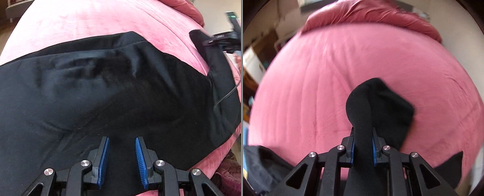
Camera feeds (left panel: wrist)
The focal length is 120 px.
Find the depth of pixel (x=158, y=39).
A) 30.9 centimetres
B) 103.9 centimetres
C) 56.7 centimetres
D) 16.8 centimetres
A
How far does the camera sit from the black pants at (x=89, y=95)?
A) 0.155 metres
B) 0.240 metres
A
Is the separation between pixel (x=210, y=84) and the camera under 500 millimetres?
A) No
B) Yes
B
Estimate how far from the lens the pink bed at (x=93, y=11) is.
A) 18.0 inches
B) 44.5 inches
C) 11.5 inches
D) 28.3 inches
C
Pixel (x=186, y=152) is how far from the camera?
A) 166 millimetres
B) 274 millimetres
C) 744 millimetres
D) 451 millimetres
A
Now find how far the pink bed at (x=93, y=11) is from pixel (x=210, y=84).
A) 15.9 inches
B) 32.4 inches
A
